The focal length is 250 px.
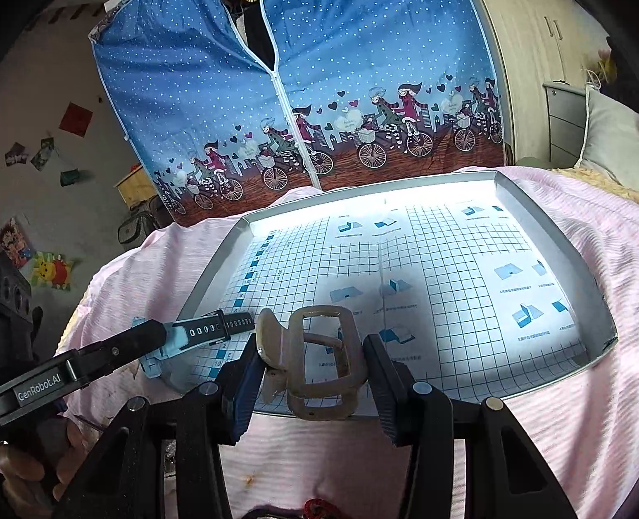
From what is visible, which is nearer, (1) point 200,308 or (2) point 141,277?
(1) point 200,308

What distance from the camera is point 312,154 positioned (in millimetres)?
844

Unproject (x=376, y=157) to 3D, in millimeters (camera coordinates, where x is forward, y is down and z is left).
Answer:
(818, -356, -197)

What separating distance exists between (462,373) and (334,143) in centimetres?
82.2

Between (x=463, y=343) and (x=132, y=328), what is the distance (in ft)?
0.710

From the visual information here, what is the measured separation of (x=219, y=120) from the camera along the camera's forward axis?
2.583ft

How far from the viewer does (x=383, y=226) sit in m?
0.276

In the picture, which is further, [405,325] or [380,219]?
[380,219]

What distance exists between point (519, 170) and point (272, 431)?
1.495 feet

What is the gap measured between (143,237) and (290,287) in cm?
121.9

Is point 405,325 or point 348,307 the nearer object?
point 405,325

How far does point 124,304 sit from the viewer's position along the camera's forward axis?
0.299 metres

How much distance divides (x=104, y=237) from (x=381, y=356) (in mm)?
2399

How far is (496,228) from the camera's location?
21.5cm

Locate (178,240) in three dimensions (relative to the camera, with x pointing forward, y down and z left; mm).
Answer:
(414, -39, 258)

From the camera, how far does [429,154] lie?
78.5 cm

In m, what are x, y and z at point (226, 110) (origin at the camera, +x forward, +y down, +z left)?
(0.763, -0.544, 0.329)

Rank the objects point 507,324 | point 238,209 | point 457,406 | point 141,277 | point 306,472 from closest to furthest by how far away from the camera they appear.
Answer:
point 457,406, point 306,472, point 507,324, point 141,277, point 238,209

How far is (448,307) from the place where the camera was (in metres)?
0.172

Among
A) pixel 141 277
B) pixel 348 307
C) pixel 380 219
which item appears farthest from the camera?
pixel 141 277

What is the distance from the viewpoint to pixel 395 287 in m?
0.205

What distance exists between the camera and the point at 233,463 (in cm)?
12.8

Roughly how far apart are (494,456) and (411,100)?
2.897ft
